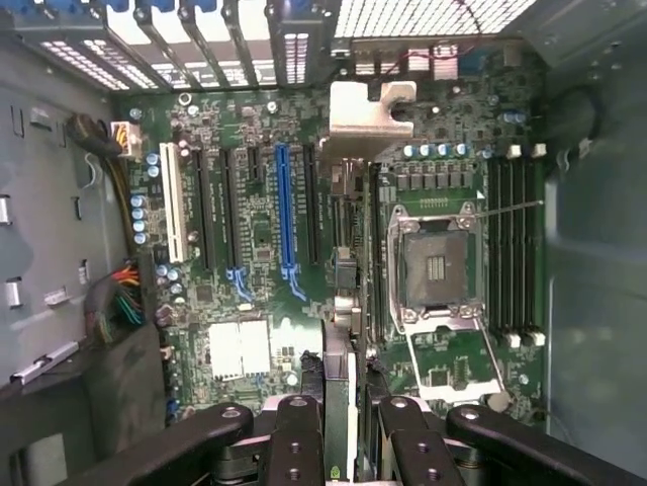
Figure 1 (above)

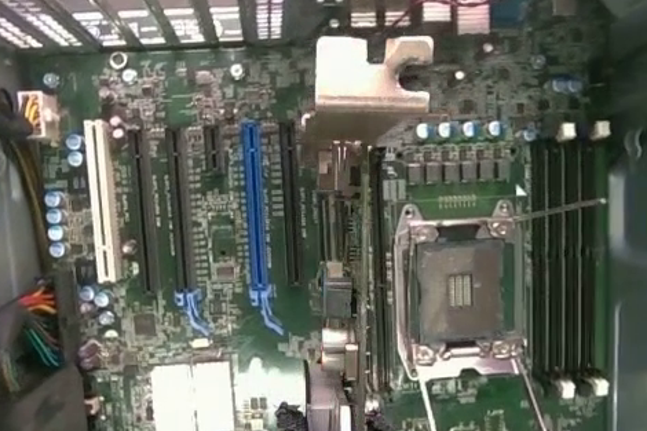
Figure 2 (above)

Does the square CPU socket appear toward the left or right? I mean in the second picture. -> right
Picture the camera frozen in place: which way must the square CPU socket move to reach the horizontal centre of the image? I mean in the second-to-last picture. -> left
